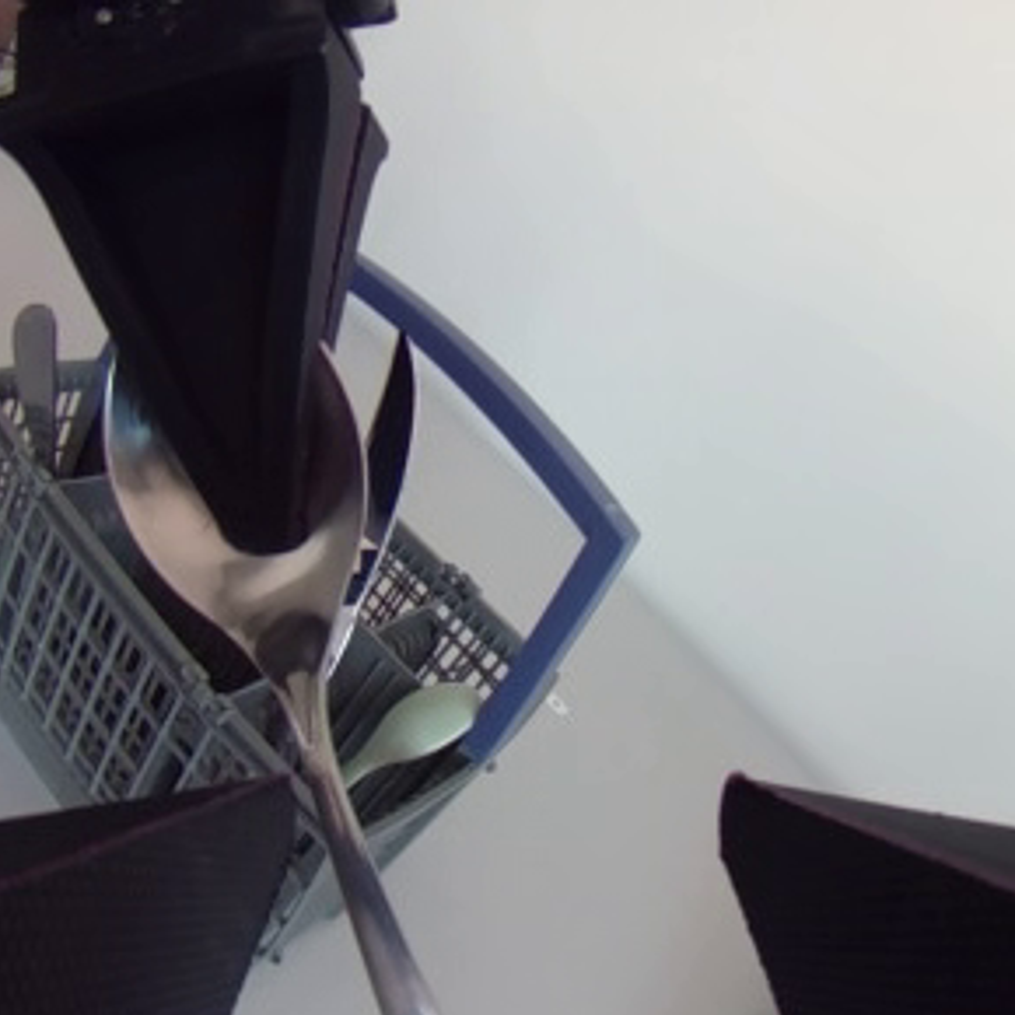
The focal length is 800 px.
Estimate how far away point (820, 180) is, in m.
0.657
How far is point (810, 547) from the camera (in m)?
0.716
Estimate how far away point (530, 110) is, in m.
0.790
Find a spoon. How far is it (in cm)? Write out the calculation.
Position in the image: (428, 719)
Opposite edges: (364, 746), (481, 699)
Apparent size = √((481 - 364)² + (746 - 699)²) = 126 px
Real size ≈ 4.2 cm
Depth = focal length · real size / apparent size = 800 · 4.2 / 126 = 26.7 cm
